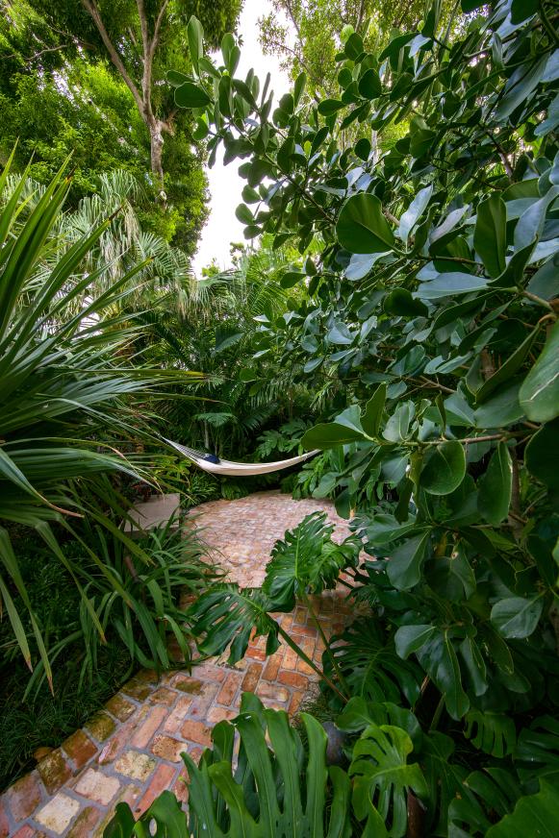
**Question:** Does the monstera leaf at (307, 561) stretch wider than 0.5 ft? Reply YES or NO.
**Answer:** YES

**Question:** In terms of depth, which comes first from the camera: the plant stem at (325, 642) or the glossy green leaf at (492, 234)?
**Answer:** The glossy green leaf sits closer.

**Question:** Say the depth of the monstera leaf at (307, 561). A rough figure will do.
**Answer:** Maybe 6 ft.

